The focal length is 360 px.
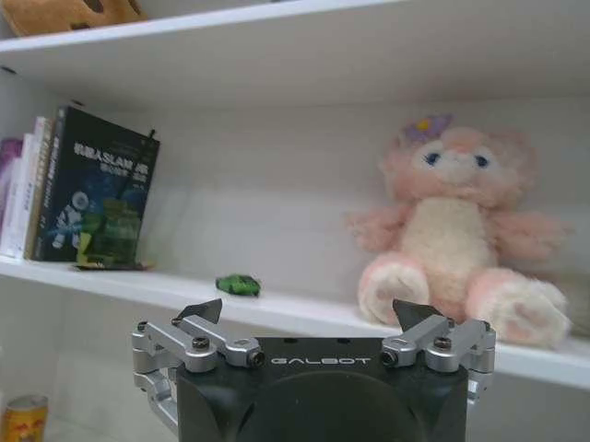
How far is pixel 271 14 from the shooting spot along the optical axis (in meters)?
0.407

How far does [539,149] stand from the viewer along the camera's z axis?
1.668 feet

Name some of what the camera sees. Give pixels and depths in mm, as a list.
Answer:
- shelves (304, 318): 358 mm

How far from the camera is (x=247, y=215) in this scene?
2.157ft

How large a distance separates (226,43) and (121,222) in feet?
1.084

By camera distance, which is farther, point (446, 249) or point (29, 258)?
point (29, 258)

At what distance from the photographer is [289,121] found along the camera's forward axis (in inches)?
25.48

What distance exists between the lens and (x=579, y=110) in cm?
49.7

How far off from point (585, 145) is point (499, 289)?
0.315m

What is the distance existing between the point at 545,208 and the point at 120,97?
75.2 cm

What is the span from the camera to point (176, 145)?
0.728m

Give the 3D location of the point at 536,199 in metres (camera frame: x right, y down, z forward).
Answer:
(0.346, -0.035, 0.503)

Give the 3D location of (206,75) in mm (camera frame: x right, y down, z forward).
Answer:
(-133, -234, 568)

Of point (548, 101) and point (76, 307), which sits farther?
point (76, 307)

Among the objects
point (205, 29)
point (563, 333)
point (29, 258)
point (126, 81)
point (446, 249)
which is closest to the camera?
point (563, 333)

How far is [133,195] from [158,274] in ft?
0.680

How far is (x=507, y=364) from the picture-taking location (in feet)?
0.969

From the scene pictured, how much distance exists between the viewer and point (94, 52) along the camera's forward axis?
1.756 feet
